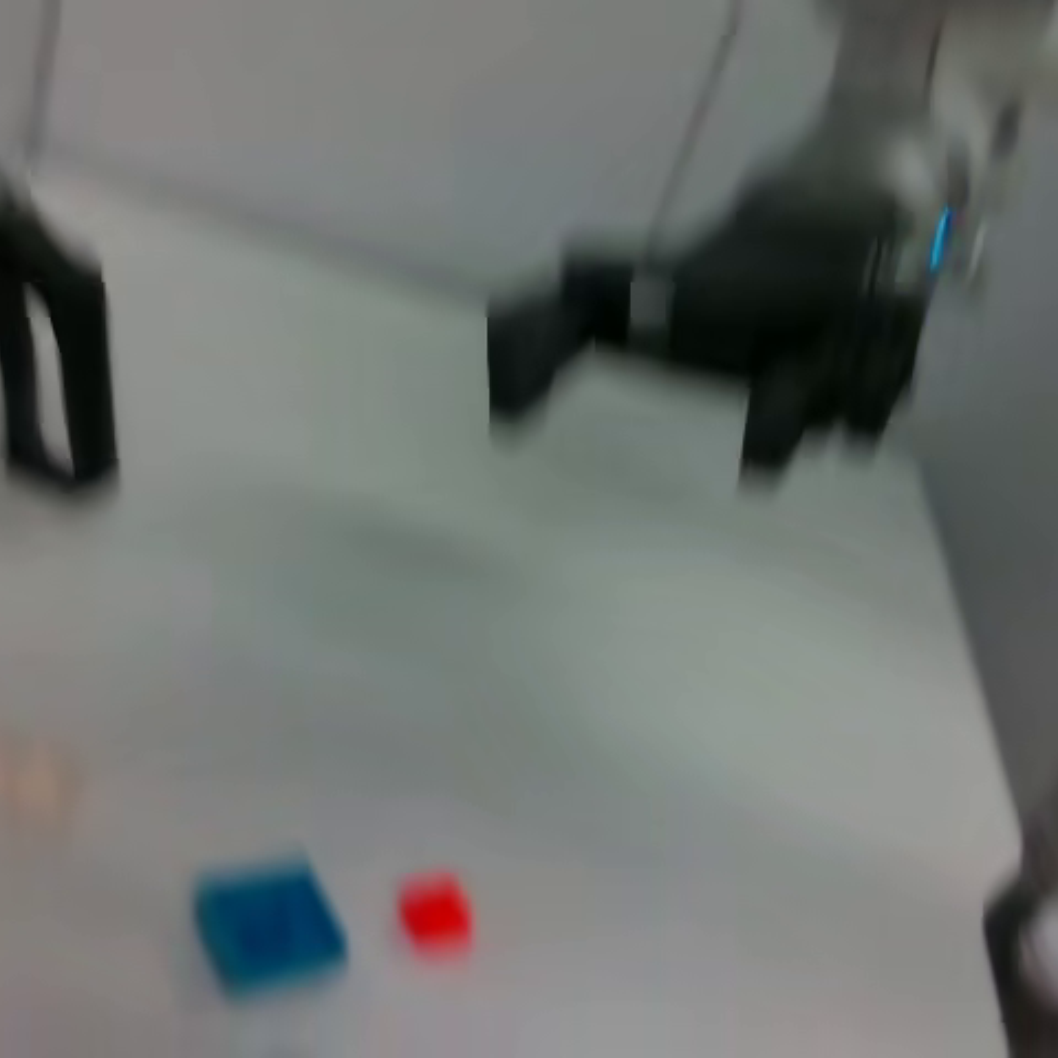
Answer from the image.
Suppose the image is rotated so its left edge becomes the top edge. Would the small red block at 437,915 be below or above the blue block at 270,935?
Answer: below
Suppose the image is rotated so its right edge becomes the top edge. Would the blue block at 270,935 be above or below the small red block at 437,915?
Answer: below
